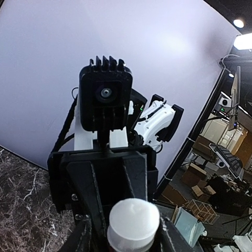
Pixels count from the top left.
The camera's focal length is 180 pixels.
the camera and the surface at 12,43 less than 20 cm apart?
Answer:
No.
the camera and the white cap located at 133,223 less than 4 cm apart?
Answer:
No.
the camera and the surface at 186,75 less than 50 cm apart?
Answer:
No.
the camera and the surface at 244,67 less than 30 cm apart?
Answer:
No.
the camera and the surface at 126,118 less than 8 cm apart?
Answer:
No.
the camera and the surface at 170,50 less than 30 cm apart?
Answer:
No.
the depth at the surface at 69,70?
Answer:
Roughly 63.4 cm.
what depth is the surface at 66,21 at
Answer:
Roughly 58.2 cm.
